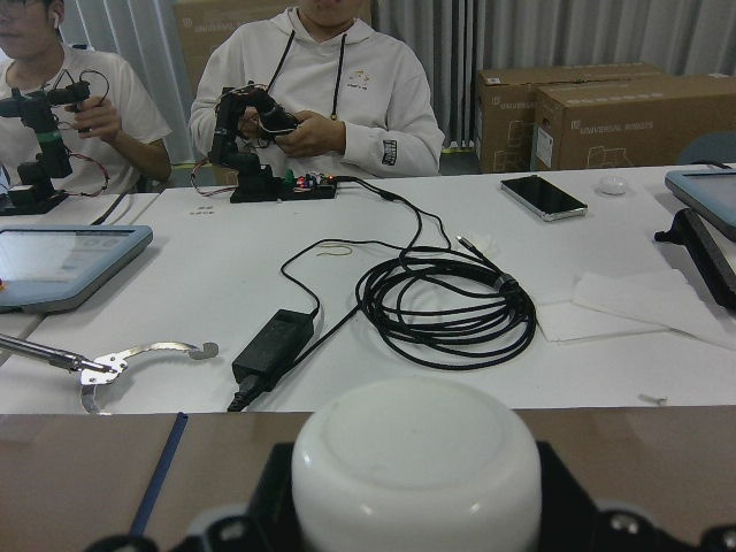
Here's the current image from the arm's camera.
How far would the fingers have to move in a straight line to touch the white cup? 49 mm
